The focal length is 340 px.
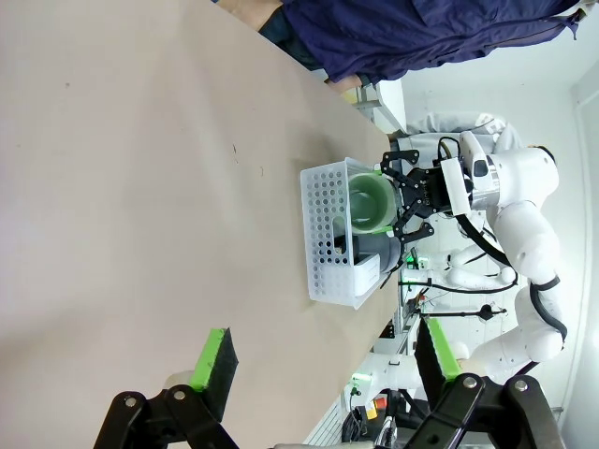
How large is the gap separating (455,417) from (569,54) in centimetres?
340.8

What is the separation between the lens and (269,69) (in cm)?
41.7

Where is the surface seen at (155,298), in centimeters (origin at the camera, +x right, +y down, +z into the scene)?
(-12.1, 4.5, 25.1)

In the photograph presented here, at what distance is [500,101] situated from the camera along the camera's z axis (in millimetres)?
2950

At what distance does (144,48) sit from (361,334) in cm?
68.2

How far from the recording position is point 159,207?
0.26 metres

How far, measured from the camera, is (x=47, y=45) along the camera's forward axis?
0.15 m

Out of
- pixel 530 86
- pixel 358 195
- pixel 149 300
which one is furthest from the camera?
pixel 530 86

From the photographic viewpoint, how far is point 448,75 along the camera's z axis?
297.7 cm

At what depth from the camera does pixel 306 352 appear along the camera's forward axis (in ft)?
1.61

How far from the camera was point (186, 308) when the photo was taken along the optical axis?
28.2 centimetres

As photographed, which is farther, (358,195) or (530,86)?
(530,86)

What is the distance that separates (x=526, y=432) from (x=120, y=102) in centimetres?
29.8

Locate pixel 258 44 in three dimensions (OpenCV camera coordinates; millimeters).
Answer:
(-63, -263, 394)

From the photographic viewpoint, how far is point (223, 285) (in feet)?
1.08

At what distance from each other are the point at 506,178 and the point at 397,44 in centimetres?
27.0

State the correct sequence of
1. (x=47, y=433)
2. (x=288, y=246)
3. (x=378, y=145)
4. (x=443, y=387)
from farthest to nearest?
(x=378, y=145), (x=288, y=246), (x=47, y=433), (x=443, y=387)

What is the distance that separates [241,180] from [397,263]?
15.62 inches

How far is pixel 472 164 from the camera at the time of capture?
16.41 inches

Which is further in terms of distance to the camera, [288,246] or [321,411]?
[321,411]

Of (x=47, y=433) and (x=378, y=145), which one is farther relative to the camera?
(x=378, y=145)

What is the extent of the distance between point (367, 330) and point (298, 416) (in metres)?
0.36

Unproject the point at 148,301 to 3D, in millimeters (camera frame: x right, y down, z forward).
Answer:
(-125, 47, 244)
